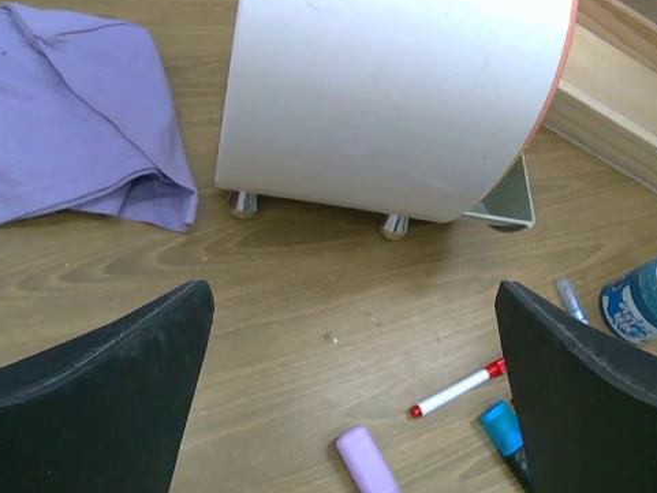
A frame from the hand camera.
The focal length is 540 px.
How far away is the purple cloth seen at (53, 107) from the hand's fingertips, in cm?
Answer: 33.1 centimetres.
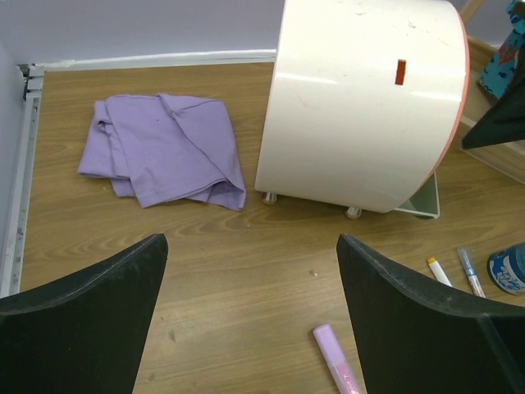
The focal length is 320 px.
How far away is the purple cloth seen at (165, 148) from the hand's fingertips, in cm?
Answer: 34.5 centimetres.
